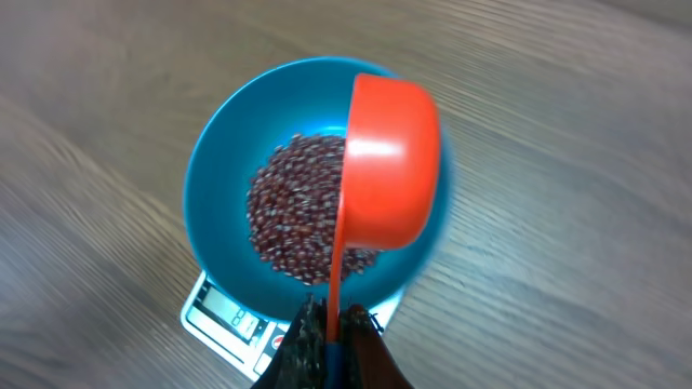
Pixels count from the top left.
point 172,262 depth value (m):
0.325
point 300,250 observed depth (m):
0.259
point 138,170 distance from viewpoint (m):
0.356
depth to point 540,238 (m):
0.276
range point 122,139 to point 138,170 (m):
0.043
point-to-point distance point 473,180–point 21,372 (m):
0.446
